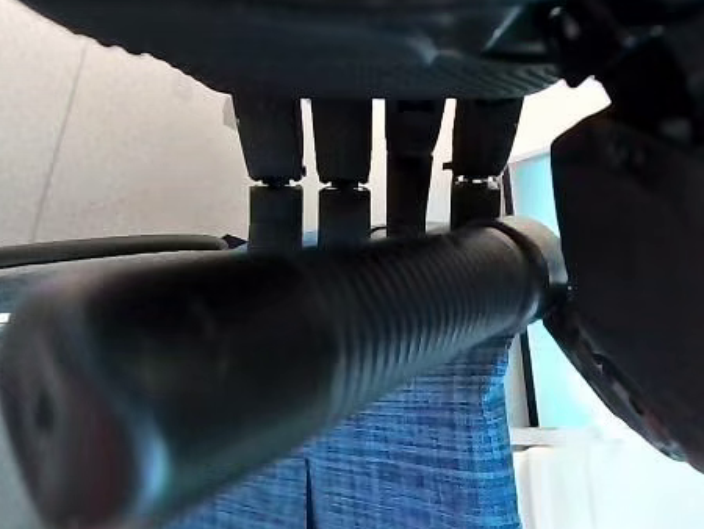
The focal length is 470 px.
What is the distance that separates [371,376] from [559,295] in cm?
5.5

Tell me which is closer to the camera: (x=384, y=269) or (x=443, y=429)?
(x=384, y=269)

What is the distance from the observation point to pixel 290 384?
0.173 ft

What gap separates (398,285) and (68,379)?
1.61 inches

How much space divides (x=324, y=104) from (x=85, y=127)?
2.794ft

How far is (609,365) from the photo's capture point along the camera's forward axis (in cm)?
8.0

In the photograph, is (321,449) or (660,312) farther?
(321,449)

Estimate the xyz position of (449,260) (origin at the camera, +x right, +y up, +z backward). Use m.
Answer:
(0.017, 0.001, -0.080)

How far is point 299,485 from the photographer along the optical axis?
208 mm

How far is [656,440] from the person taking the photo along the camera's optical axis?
0.078 meters

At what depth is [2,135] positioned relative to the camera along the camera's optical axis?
2.383 ft

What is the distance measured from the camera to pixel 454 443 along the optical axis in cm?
16.3

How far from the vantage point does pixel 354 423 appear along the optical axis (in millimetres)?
188

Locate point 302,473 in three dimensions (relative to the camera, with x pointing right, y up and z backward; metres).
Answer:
(-0.021, -0.090, -0.207)

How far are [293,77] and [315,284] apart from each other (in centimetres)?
2.9

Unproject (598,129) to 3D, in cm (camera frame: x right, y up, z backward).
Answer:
(3.2, 1.8, -6.1)

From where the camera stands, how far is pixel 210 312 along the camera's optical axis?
0.166ft

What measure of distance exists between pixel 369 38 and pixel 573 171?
3.5 cm

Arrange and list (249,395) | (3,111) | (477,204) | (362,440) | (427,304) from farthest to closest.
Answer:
(3,111), (362,440), (477,204), (427,304), (249,395)

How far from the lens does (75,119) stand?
811 mm

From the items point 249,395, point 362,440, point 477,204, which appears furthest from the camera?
point 362,440

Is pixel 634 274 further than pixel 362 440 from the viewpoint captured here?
No
